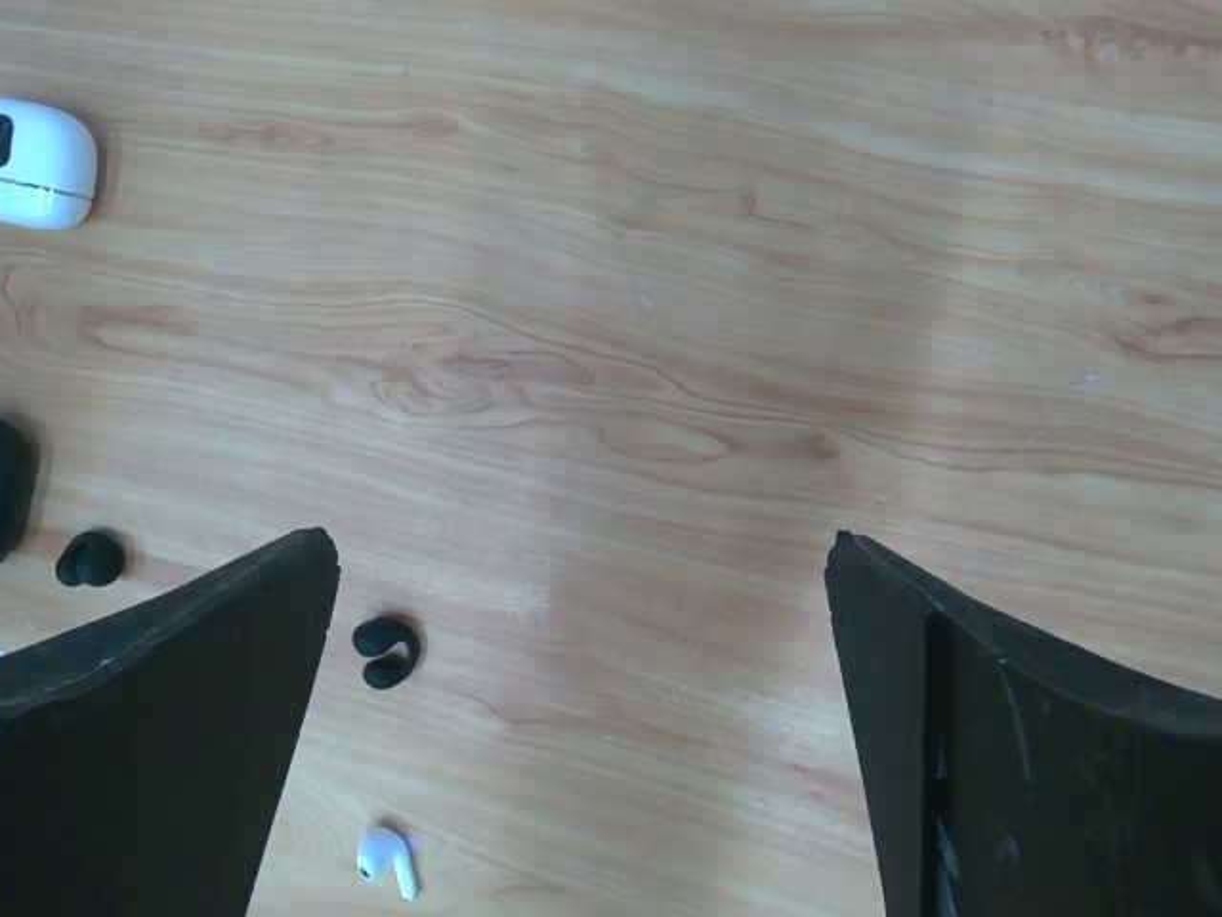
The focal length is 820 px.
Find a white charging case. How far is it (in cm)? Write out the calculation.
Location: (23, 148)
Edges: (14, 224), (34, 104)
Apparent size = sqrt((34 - 14)**2 + (224 - 104)**2) = 122 px
Actual size ~ 4.4 cm
Distance from the camera = focal length * actual size / apparent size = 820 * 4.4 / 122 = 29.6 cm
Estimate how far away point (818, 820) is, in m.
0.282
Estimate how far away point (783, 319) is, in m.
0.268
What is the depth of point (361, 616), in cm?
31.1
